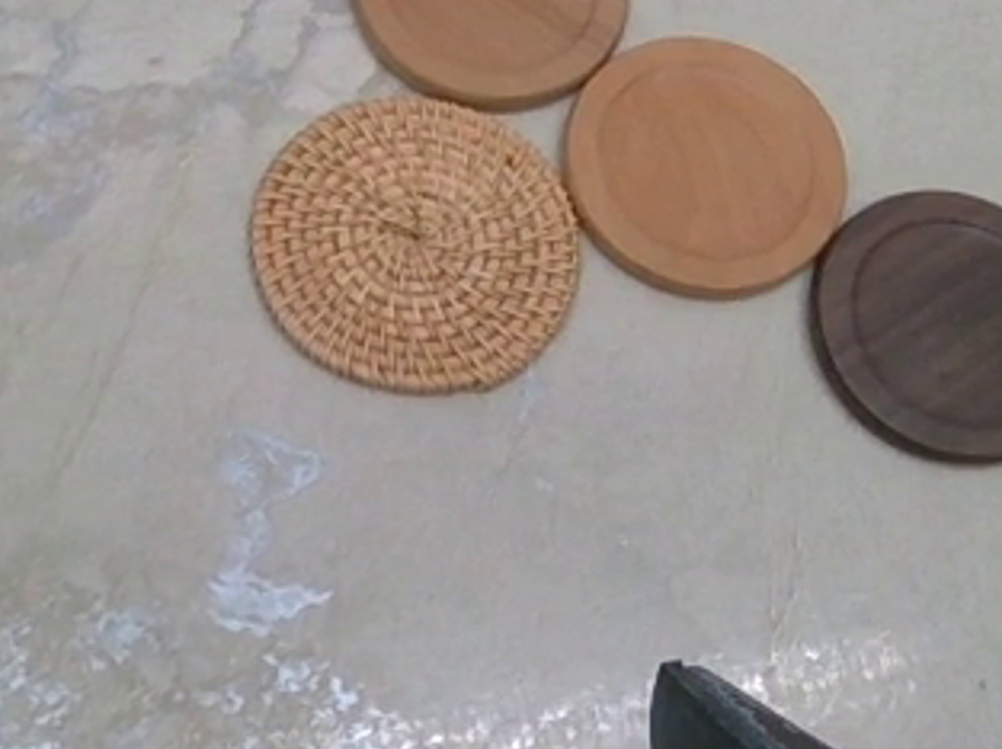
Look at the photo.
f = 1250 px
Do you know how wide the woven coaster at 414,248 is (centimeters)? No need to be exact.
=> approx. 10 cm
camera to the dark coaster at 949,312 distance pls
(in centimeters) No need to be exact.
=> approx. 38 cm
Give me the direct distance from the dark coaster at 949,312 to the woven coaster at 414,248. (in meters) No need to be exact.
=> approx. 0.16 m
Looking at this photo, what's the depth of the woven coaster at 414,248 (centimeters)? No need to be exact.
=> approx. 37 cm
